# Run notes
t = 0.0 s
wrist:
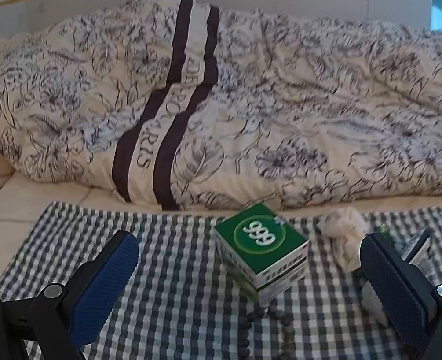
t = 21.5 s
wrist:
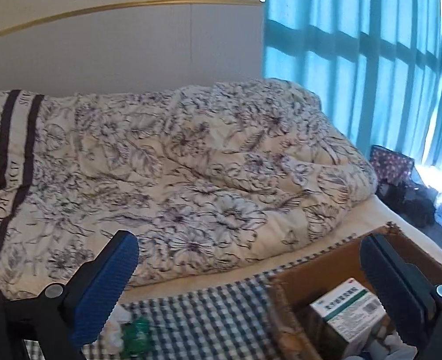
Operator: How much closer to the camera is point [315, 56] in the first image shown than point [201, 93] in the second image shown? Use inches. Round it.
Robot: 7
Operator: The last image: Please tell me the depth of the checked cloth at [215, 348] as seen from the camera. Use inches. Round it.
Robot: 15
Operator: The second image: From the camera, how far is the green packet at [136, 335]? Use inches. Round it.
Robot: 15
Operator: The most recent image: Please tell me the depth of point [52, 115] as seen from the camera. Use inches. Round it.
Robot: 29
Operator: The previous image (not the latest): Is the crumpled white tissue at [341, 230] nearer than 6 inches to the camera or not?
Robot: no
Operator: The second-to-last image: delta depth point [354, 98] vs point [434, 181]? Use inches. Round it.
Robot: 8
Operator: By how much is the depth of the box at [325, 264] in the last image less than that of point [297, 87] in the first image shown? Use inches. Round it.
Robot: 10
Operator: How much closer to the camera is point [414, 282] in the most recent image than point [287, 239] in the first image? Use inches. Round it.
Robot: 9
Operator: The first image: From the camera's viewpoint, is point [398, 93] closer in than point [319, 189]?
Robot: no
